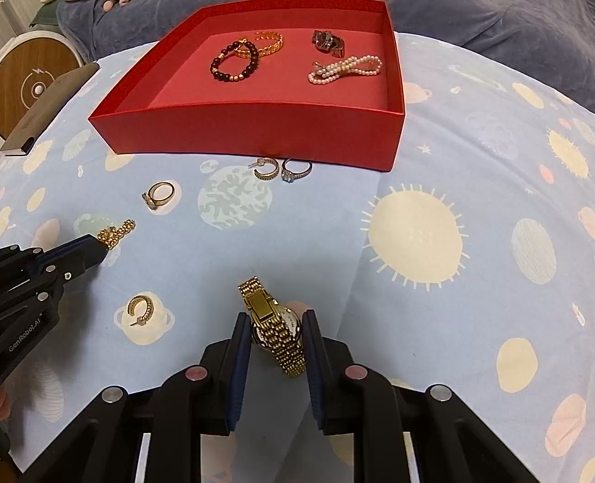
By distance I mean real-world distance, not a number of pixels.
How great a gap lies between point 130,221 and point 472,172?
25.3 cm

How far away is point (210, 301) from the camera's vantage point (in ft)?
0.498

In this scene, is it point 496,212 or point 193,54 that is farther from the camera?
point 193,54

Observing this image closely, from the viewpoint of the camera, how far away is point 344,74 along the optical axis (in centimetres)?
23.1

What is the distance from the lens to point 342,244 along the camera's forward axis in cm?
16.0

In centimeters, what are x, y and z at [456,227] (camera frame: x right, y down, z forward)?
(10.0, -0.9, 15.8)

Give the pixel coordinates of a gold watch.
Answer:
(274,329)

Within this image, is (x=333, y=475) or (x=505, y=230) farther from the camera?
(x=505, y=230)

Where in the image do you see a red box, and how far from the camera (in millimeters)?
[247,132], 172 millimeters

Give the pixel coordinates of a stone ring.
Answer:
(295, 170)

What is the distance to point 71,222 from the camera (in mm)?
191

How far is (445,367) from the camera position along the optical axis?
0.124 m

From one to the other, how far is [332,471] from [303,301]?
0.095m

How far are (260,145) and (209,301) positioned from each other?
0.106 meters

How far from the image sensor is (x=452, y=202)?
0.165m

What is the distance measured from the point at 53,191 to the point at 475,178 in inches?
15.28

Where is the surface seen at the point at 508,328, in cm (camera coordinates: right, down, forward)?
(12.6, 5.0, 12.7)

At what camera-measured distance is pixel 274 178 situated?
0.185 m

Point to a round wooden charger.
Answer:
[29, 86]

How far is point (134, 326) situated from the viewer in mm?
148
